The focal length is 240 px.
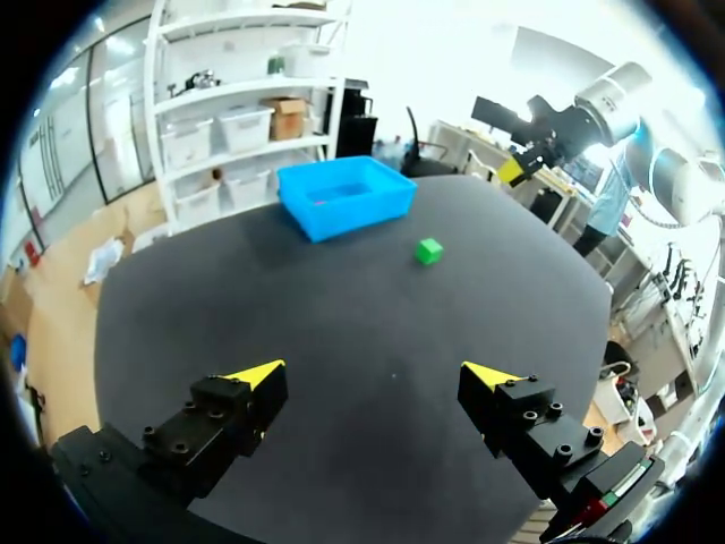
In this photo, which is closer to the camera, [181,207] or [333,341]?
[333,341]

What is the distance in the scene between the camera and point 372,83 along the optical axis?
1.59 meters

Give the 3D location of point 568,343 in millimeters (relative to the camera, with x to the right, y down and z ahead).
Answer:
(366, 125, 325)

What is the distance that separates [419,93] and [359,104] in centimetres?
92.7

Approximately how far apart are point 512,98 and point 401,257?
3.21 meters

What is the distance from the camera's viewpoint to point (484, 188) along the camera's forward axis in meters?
0.74

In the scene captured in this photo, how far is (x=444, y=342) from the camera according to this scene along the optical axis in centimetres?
29.6

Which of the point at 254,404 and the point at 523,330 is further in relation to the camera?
the point at 523,330

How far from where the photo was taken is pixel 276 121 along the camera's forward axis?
109.6 centimetres

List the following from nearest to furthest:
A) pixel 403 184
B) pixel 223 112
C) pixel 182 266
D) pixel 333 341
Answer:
pixel 333 341
pixel 182 266
pixel 403 184
pixel 223 112

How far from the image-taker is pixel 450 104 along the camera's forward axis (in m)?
2.19

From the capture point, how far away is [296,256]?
0.36m

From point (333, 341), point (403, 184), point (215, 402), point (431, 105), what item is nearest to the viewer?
point (215, 402)

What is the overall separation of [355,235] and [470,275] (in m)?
0.22

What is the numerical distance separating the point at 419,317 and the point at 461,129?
2623 millimetres

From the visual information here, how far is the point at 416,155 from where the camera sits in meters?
1.48

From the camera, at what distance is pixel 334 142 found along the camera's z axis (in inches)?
55.32

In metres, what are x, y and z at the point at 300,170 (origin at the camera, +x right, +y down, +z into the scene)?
(-0.146, -0.216, 0.435)

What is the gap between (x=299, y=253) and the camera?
14.25 inches

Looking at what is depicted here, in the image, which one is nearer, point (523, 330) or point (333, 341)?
point (333, 341)

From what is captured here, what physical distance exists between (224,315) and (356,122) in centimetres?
170.0

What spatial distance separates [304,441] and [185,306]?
236 millimetres

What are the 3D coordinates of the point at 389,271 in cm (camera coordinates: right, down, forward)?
(2.5, -0.9, 36.8)
